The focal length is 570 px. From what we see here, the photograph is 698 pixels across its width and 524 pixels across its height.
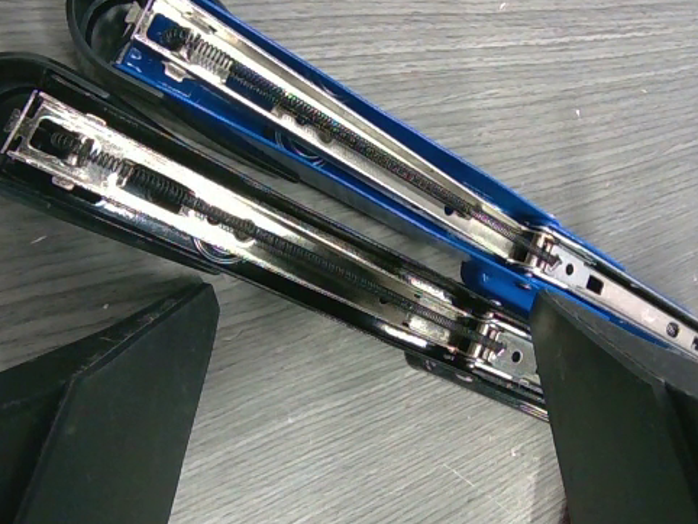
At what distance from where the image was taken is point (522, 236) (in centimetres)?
17.7

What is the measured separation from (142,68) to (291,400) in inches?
4.00

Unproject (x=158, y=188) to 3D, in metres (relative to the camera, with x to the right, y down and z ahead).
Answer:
(-0.042, -0.016, 0.126)

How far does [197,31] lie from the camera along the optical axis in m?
0.118

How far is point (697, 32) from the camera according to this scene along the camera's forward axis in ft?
0.809

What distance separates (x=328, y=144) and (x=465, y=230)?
52 mm

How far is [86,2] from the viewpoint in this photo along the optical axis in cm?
11.6

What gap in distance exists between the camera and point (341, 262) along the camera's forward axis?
151 mm

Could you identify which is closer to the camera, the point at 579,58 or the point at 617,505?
the point at 617,505

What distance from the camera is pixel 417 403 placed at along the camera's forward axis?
19.6 cm

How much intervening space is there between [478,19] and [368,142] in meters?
0.077

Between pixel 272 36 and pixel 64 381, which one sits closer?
pixel 64 381

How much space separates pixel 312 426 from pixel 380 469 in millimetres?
33

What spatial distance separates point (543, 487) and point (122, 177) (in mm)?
206

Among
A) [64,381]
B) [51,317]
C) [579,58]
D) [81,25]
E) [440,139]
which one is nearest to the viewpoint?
[64,381]

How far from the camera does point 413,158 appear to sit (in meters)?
0.153

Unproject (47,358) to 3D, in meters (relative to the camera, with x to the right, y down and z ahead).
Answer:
(-0.050, 0.016, 0.097)

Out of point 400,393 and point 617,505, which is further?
point 400,393

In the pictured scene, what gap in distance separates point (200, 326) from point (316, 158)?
2.01 inches

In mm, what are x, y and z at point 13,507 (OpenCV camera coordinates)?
(-40, 30, 72)

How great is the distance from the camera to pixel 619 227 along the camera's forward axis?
238 mm

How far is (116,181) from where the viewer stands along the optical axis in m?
0.122

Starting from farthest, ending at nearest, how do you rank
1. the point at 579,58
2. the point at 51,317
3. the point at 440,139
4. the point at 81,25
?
the point at 579,58
the point at 440,139
the point at 51,317
the point at 81,25
